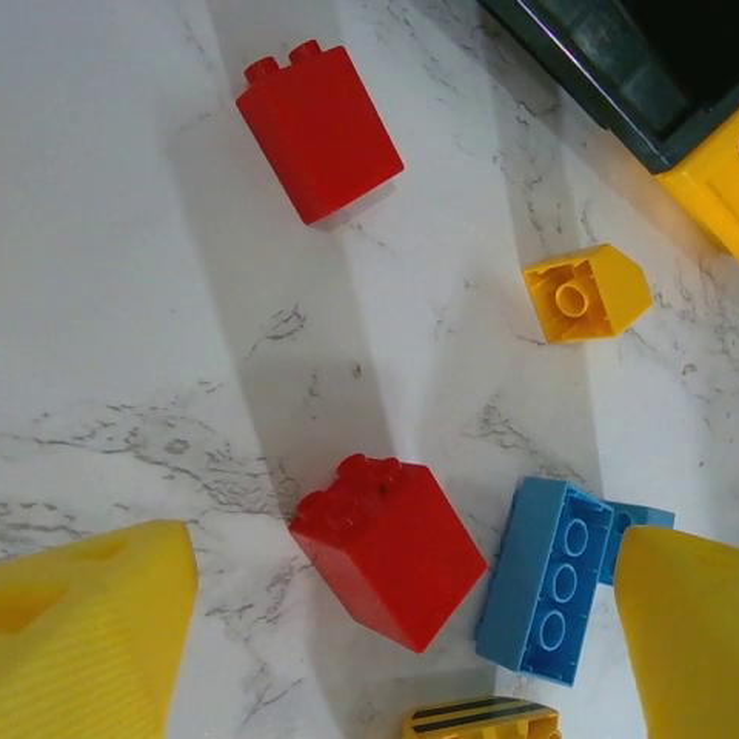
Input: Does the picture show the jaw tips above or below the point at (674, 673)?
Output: In the picture, the jaw tips are above the point at (674, 673).
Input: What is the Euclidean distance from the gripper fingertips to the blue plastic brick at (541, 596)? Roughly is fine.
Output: I'd put it at 13 centimetres.
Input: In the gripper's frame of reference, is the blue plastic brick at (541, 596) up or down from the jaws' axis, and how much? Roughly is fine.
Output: It's 10 centimetres down.
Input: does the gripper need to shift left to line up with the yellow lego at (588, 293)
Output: nope
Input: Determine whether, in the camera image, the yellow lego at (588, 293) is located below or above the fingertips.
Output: In the camera image, the yellow lego at (588, 293) is above the fingertips.
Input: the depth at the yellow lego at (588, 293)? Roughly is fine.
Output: Somewhere near 22 centimetres.
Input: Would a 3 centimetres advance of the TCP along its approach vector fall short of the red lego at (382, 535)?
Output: yep
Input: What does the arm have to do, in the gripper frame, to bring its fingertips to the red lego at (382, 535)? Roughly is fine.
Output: Shift 1 centimetre left, 4 centimetres down and 4 centimetres forward.
